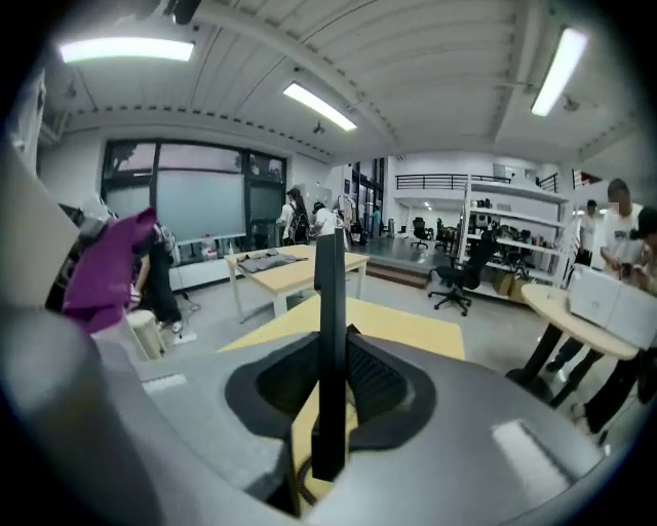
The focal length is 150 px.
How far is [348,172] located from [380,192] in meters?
2.229

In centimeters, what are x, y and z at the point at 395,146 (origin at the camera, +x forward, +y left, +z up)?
(241.3, -120.3, 211.4)

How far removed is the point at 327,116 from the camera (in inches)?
58.28

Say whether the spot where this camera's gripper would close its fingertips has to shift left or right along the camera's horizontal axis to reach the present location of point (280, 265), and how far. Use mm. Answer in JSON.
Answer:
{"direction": "left", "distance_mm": 331}

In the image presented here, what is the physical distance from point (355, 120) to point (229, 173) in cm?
223.8

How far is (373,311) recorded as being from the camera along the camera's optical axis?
0.516 metres

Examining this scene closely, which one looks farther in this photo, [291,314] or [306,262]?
[306,262]

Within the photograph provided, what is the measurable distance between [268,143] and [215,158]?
0.949m

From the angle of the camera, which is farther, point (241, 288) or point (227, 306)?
point (241, 288)

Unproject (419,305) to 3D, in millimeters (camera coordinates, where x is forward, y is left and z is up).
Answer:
(1757, -1105, -591)

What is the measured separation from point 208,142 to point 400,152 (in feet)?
10.994

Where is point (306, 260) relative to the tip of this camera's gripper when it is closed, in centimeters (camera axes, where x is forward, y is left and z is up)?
(102.6, 18.0, 4.1)

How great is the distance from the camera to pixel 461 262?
70.30 inches

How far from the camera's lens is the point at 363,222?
209.93 inches

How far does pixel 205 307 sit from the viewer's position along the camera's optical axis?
1486 mm

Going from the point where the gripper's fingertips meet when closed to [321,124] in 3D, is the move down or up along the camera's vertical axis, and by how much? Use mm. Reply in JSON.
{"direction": "up", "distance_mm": 2232}

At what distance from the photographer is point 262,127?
6.599 feet

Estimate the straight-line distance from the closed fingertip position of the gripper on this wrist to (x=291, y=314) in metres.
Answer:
0.439

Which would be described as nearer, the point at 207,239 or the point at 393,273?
the point at 207,239

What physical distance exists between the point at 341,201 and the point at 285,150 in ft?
5.881

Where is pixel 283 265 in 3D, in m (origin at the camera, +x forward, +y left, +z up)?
(1.000, 0.317, -0.045)

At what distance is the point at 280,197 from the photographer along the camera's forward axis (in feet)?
9.883

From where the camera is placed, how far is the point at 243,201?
2487mm

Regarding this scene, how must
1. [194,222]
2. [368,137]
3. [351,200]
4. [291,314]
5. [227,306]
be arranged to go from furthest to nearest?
[351,200] → [368,137] → [194,222] → [227,306] → [291,314]

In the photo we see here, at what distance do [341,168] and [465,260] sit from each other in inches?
141.52

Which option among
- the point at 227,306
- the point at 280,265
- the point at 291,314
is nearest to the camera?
the point at 291,314

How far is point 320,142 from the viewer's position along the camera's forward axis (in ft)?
8.741
